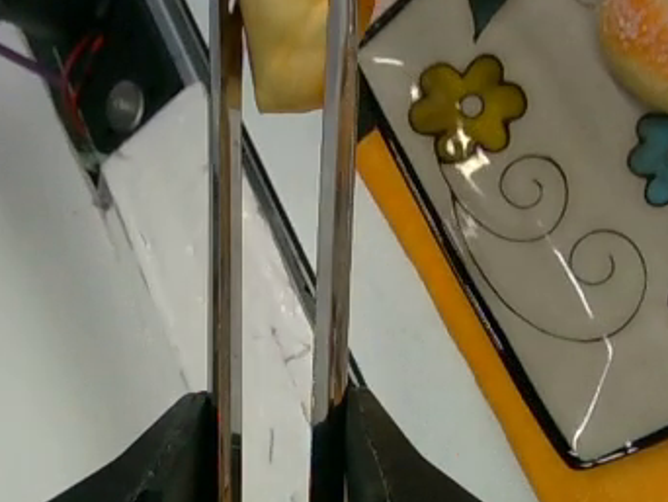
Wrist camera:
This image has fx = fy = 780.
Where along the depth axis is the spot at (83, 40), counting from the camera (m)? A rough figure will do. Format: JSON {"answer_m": 0.48}
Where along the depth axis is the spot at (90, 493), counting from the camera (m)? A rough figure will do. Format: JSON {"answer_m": 0.09}
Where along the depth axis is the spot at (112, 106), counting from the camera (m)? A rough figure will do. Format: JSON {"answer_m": 0.47}
